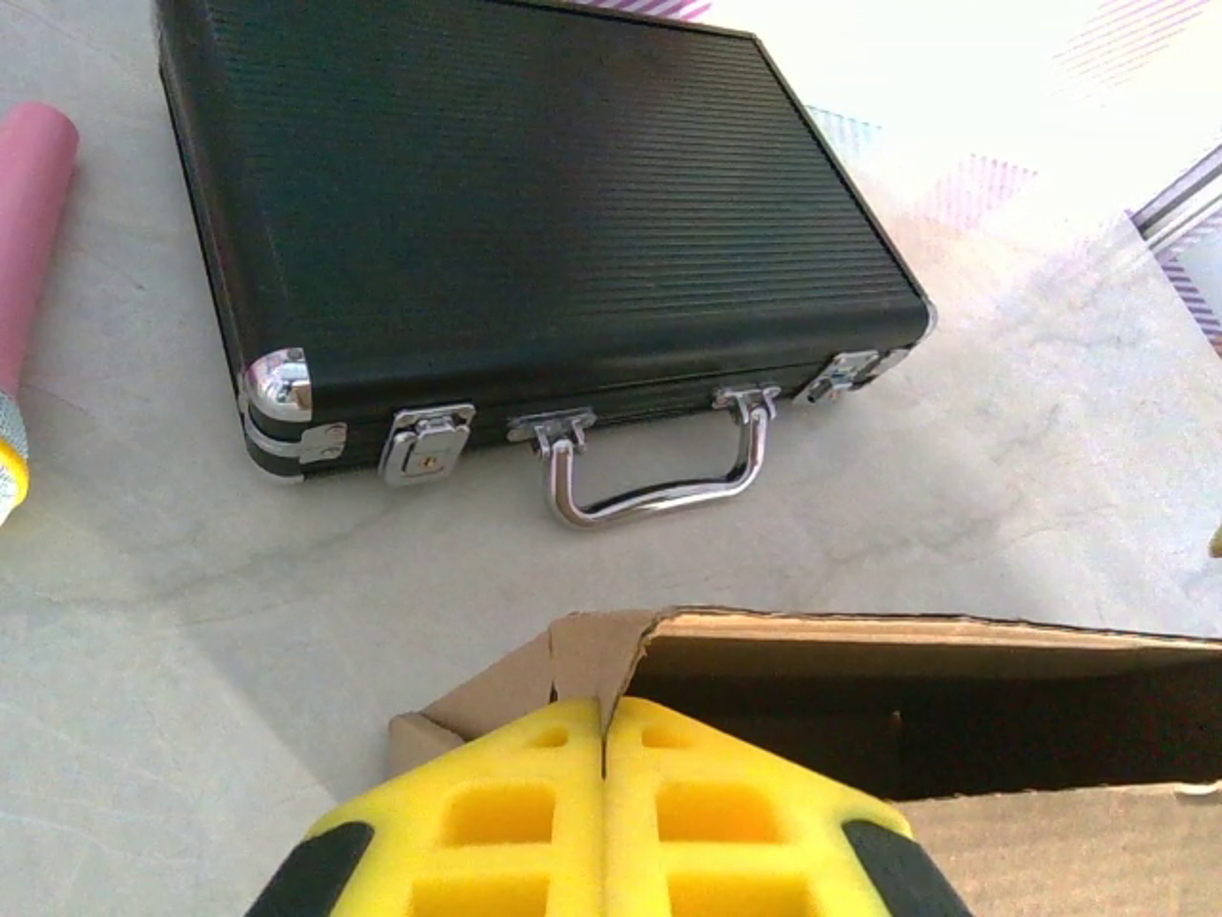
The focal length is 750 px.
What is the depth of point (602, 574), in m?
0.287
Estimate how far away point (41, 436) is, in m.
0.235
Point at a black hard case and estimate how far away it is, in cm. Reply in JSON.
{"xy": [516, 209], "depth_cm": 27.2}
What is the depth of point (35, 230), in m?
0.245
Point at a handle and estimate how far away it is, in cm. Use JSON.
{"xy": [558, 430], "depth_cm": 27.4}
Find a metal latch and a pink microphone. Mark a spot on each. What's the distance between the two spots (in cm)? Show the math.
Metal latch: at (426, 440), depth ≈ 23.9 cm
Pink microphone: at (35, 134), depth ≈ 26.0 cm
Difference across the image ≈ 17.9 cm
Depth difference = 26.0 − 23.9 = 2.1 cm
Straight-line distance = √(difference across the image² + depth difference²) = √(17.9² + 2.1²) = 18.0 cm
